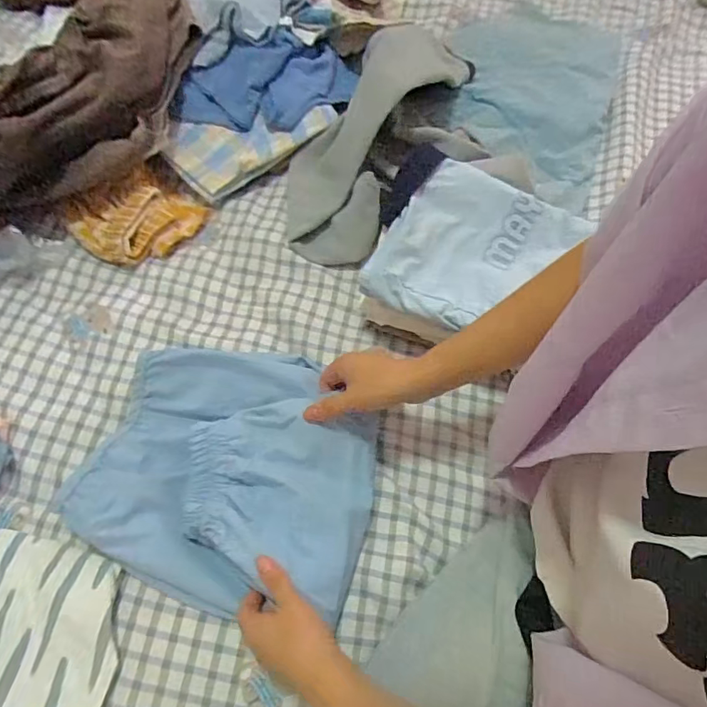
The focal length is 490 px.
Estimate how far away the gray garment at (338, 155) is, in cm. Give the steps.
Opposite edges: (430, 31), (303, 258)
True size ≈ 31.7 cm
Size in the image = √((430 − 303)² + (258 − 31)²) = 260 px
Distance = focal length × true size / size in the image = 490 × 31.7 / 260 = 59.7 cm
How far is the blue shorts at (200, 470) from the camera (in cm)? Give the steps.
Opposite edges: (61, 488), (375, 486)
True size ≈ 27.8 cm
Size in the image = √((375 − 61)² + (488 − 486)²) = 314 px
Distance = focal length × true size / size in the image = 490 × 27.8 / 314 = 43.4 cm
